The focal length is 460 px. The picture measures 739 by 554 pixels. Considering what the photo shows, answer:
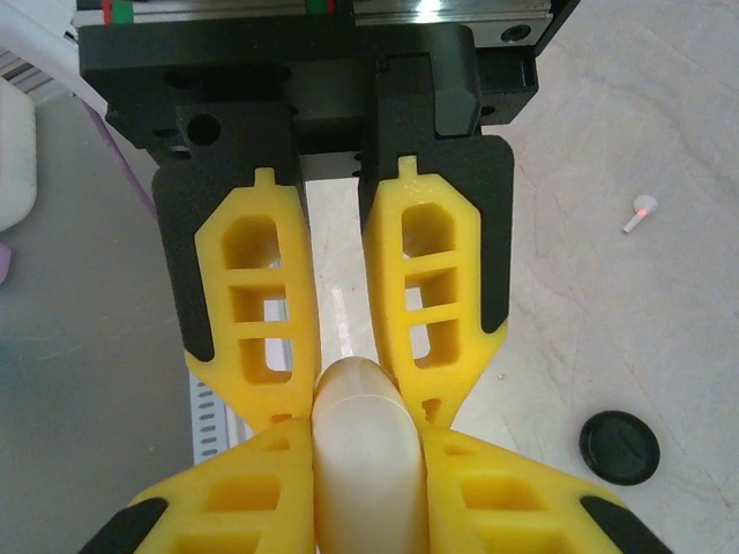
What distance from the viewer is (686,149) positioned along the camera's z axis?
359 millimetres

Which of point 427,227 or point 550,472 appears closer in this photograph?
point 550,472

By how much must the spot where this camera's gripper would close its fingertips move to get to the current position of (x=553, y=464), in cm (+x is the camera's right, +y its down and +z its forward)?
(13.9, 10.3, 24.1)

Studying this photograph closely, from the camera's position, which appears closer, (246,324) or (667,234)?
(246,324)

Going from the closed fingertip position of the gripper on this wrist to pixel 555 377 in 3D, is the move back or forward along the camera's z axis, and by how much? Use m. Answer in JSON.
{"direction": "forward", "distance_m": 0.256}

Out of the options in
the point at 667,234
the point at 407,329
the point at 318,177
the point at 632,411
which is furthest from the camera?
the point at 667,234

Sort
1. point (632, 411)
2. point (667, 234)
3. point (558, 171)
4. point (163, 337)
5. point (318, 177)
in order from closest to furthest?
point (318, 177), point (632, 411), point (667, 234), point (558, 171), point (163, 337)

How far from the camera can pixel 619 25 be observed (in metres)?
0.404

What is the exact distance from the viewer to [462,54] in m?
0.082

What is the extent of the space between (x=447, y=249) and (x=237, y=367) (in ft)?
0.156

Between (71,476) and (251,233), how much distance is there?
539 mm

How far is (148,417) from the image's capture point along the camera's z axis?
468 mm

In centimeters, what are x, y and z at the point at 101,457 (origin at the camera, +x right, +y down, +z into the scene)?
(-27.8, 18.9, 47.5)

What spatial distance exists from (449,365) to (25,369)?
630 mm

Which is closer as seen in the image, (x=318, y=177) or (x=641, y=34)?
(x=318, y=177)

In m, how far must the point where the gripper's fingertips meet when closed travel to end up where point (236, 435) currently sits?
0.373

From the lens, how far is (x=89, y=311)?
0.535 m

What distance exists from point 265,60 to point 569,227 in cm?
35.0

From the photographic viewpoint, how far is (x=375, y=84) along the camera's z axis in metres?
0.081

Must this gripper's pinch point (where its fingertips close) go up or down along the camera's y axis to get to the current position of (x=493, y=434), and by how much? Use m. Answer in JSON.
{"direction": "down", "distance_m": 0.087}

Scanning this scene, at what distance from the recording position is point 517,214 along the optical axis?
15.40 inches

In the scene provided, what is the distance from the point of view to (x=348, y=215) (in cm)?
44.9

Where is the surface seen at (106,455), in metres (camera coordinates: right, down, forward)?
(-0.271, 0.186, 0.473)

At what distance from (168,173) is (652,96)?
1.410 ft

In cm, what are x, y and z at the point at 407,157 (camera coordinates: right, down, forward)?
(0.8, -2.2, 8.2)

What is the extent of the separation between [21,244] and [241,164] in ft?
2.272

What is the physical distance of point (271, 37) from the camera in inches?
3.08
